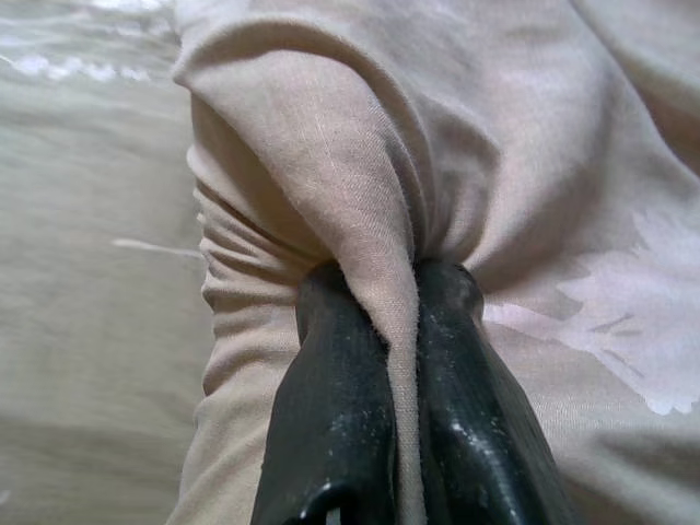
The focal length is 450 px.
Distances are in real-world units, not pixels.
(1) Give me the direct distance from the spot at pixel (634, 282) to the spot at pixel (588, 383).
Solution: 3.2cm
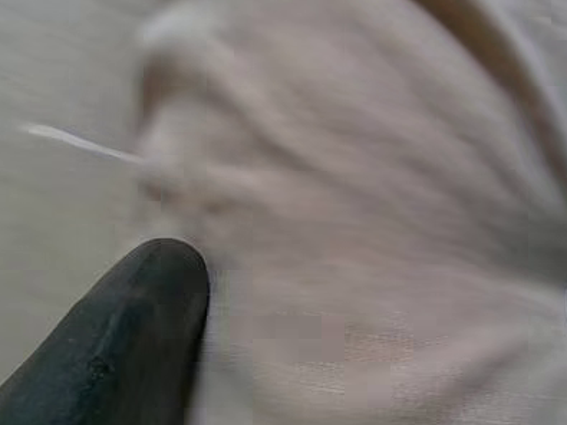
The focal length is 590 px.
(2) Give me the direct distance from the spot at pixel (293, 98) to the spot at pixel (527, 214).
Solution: 4.4cm
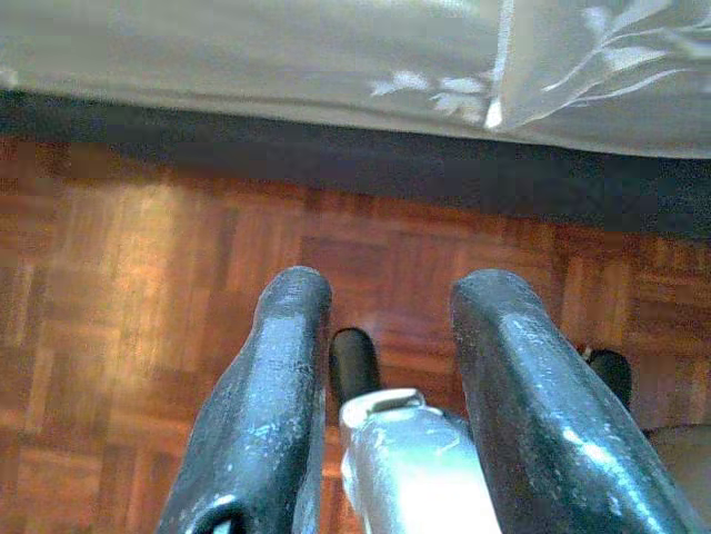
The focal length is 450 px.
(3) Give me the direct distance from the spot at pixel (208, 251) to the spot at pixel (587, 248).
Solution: 57.7cm
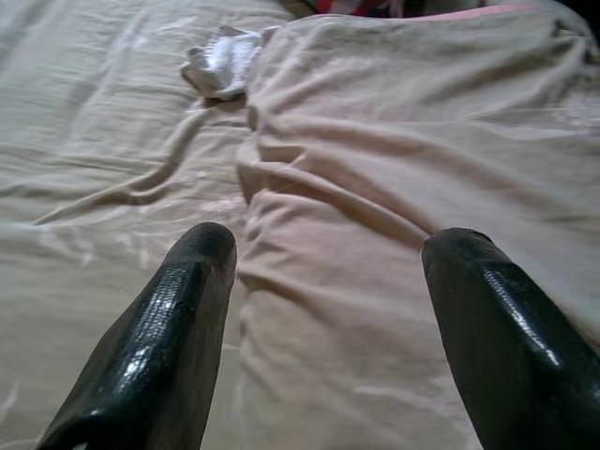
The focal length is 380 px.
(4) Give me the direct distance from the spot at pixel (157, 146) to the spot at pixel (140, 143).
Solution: 2.2cm
